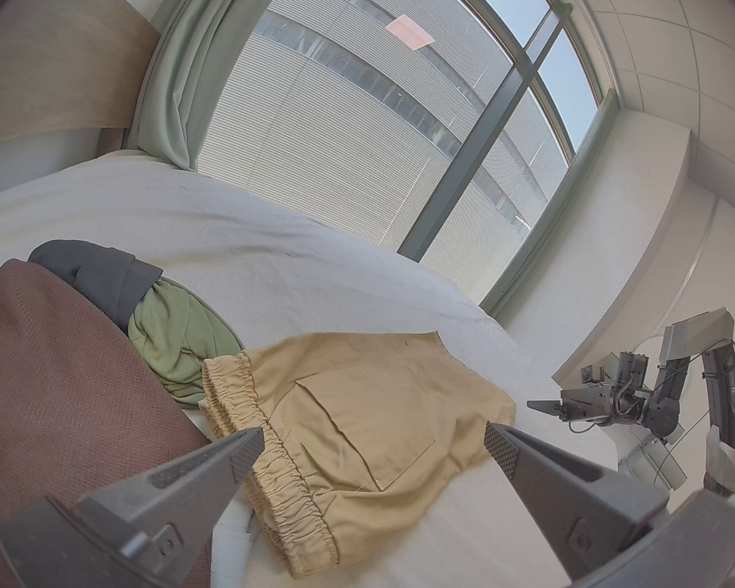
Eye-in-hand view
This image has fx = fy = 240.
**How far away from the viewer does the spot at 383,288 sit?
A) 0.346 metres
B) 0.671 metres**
B

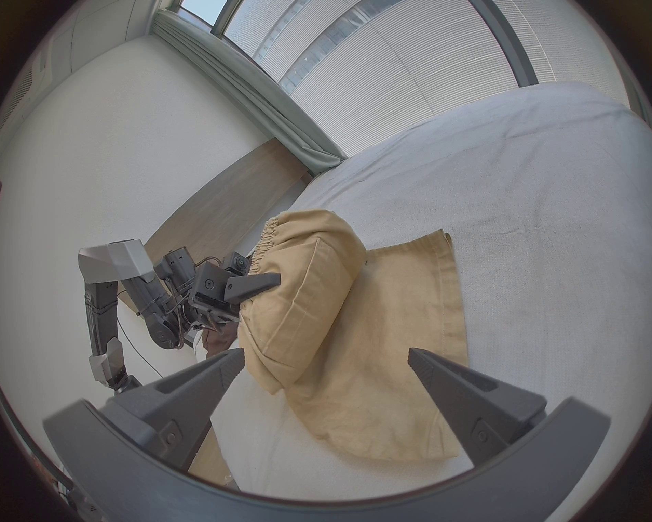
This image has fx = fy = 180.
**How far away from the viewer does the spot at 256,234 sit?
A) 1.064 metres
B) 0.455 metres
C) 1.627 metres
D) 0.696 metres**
A

